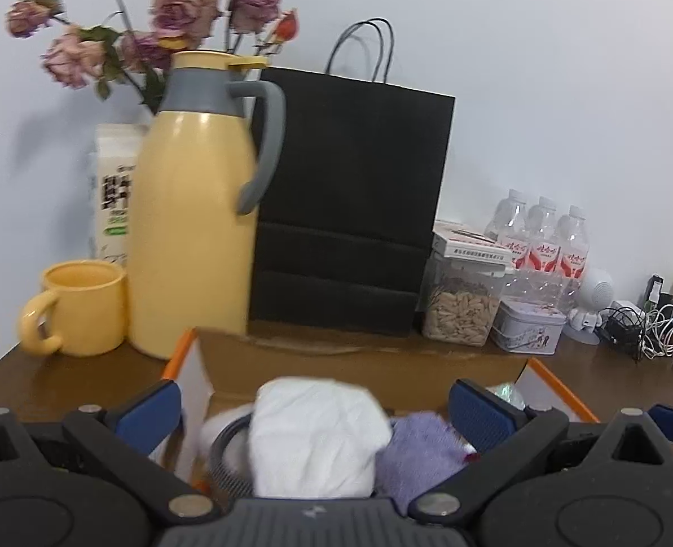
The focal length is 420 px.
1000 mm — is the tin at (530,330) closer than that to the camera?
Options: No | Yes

Yes

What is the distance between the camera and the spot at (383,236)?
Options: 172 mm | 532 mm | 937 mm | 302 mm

532 mm

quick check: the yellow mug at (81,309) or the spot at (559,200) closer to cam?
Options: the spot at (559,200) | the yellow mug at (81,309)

the yellow mug at (81,309)

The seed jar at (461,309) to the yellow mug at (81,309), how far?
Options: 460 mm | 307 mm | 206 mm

460 mm

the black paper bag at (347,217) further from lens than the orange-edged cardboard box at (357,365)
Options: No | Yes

Yes

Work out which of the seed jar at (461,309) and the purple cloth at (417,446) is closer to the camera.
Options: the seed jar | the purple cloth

the purple cloth

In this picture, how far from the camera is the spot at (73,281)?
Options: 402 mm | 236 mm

402 mm

